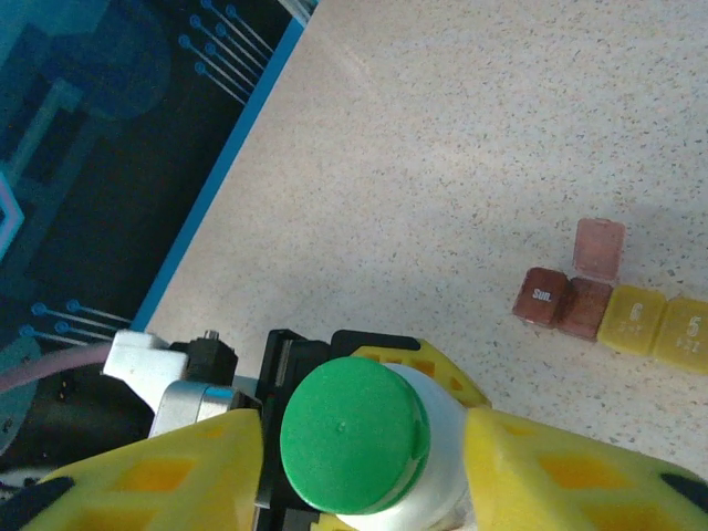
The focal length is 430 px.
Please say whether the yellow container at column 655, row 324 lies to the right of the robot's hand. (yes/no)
Yes

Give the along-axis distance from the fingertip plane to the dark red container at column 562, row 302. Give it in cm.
Around 18.6 centimeters

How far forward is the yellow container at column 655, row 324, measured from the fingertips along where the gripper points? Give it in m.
Around 0.145 meters

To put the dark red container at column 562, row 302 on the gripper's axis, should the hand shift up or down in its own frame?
Down

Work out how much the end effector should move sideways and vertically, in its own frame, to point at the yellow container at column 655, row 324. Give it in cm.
Right 17.4 centimeters / down 6.8 centimeters

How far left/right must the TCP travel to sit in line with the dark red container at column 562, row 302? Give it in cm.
Right 13.8 centimeters

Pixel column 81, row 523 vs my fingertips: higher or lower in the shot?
Lower

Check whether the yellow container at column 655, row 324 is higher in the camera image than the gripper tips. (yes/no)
Yes

